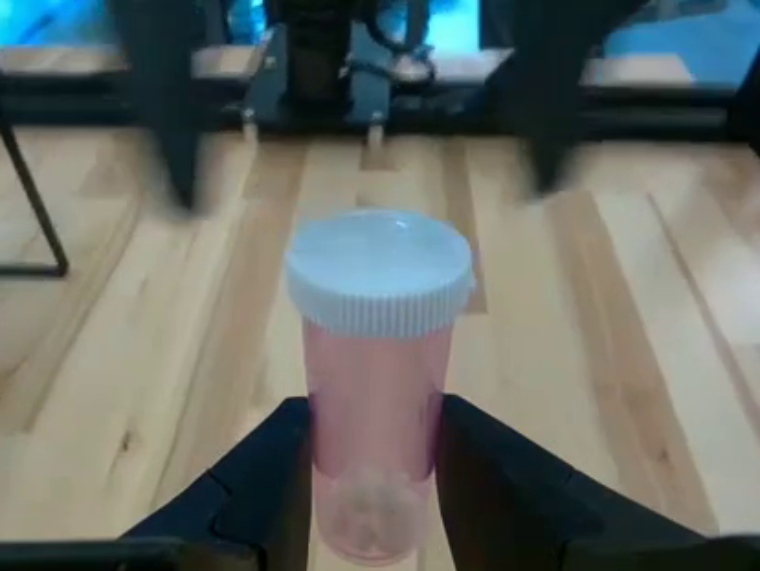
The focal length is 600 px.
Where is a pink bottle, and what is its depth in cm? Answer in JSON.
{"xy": [375, 261], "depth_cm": 8.8}
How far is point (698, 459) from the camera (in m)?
0.289
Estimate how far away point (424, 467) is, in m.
0.102
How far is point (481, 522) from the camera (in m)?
0.080
